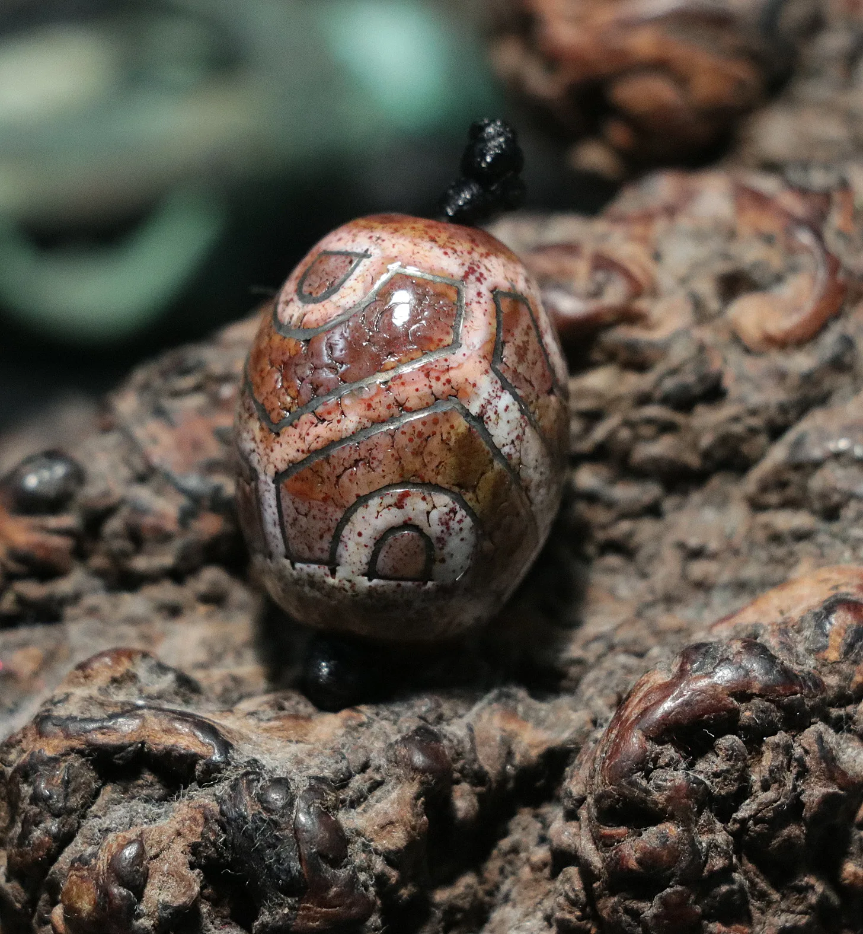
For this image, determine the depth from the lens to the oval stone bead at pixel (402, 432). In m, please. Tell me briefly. Maybe 0.076 m.
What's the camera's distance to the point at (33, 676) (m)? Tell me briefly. I'd say 0.087 m.
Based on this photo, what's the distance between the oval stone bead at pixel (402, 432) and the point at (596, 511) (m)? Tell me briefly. About 0.021 m apart.
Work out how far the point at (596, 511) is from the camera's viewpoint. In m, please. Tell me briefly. About 0.094 m.
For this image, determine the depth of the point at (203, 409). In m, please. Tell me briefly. It's 0.096 m away.
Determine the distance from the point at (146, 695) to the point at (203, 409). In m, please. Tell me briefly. Just about 0.022 m.
